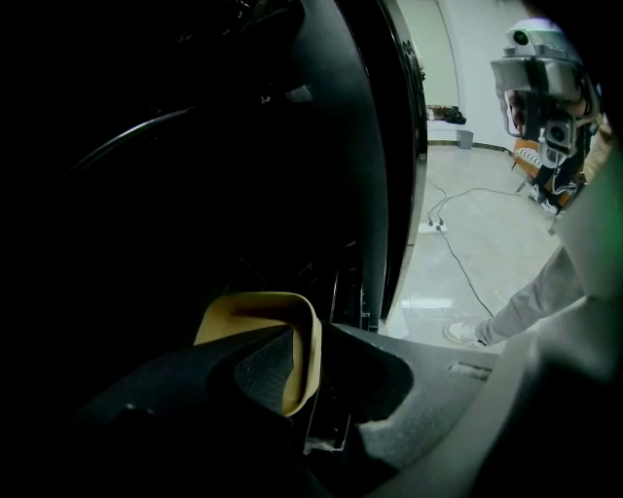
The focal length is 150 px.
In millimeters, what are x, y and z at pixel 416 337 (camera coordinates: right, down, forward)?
(526, 452, 618)

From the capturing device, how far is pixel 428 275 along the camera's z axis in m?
0.791

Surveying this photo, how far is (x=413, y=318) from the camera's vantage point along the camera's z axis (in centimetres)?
68.5

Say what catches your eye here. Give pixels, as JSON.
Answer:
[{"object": "yellow container", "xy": [254, 309]}]

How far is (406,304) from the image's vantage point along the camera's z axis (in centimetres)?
75.0

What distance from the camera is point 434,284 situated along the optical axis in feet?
2.434

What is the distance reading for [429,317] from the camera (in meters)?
0.645

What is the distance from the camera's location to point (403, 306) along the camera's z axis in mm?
751

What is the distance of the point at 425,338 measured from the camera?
58.8 centimetres

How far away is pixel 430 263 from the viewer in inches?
32.91
